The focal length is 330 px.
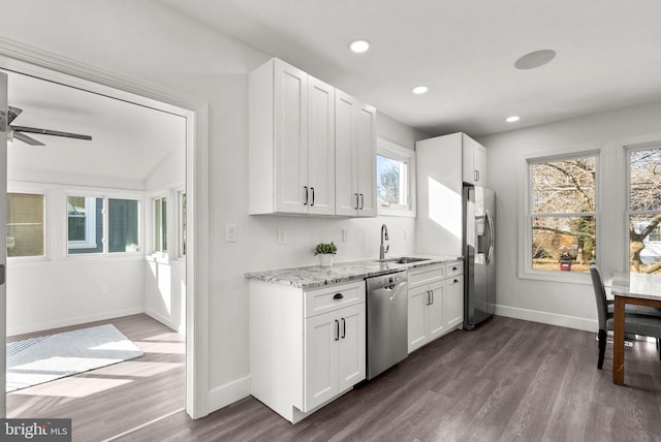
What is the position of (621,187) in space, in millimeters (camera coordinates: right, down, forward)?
(3396, -392, 3803)

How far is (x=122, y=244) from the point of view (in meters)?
5.20

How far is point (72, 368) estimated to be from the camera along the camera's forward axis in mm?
3023

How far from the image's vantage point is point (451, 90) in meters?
3.34

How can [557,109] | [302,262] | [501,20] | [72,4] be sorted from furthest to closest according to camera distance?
[557,109]
[302,262]
[501,20]
[72,4]

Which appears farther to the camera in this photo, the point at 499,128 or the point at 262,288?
the point at 499,128

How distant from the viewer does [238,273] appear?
2.42 meters

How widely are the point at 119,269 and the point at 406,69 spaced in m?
4.91

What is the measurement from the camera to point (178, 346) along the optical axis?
3.62 meters

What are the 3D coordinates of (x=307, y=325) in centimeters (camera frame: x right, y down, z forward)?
(-15, 66, 206)

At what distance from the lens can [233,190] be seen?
2398 millimetres

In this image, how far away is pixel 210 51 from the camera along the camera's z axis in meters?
2.30

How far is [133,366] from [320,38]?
333 cm

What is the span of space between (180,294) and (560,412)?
3.99m

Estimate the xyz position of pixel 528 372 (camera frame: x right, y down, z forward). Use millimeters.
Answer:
(1722, 1317, 2834)

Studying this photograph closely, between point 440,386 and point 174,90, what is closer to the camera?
point 174,90

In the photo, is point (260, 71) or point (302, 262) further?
point (302, 262)

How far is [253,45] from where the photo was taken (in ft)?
8.37

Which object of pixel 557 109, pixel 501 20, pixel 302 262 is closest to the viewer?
pixel 501 20

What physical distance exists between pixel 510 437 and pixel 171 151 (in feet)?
15.8

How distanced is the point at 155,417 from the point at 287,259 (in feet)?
4.64

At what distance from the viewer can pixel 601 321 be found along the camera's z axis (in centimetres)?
286

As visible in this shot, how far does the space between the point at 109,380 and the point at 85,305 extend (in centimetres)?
246
